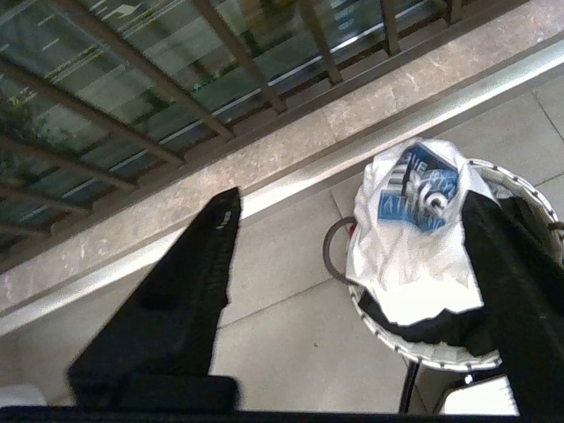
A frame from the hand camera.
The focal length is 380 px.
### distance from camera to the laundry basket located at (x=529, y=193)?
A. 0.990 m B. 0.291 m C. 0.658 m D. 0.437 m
C

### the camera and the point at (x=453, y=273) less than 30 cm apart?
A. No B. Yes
A

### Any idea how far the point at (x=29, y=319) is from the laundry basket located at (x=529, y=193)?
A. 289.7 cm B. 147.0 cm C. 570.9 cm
B

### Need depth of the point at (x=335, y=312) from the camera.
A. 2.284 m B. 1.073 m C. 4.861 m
B

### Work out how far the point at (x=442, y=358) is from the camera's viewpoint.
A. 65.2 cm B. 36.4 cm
A

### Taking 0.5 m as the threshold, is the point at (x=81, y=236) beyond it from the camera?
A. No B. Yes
B

